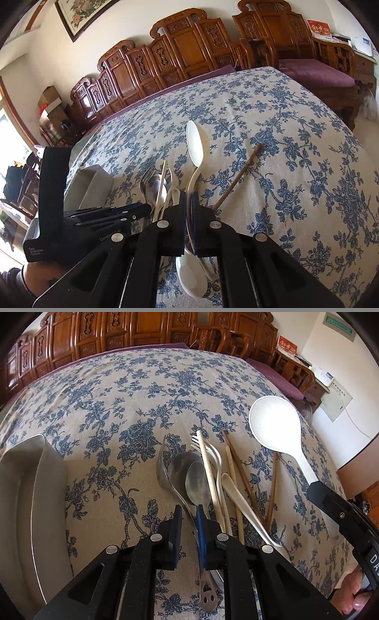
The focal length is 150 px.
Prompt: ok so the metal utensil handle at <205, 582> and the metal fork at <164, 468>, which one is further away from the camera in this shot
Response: the metal fork

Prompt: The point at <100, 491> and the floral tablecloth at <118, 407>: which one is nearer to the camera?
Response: the point at <100, 491>

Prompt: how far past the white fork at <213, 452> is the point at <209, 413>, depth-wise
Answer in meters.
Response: 0.063 metres

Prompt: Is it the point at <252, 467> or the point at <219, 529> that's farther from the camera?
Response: the point at <252, 467>

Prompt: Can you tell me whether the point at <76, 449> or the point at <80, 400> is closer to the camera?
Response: the point at <76, 449>

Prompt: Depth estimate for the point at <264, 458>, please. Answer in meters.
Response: 0.187 metres

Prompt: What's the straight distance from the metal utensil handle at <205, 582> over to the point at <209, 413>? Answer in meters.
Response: 0.222 metres

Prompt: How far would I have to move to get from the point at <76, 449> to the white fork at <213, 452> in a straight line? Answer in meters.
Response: 0.171 metres

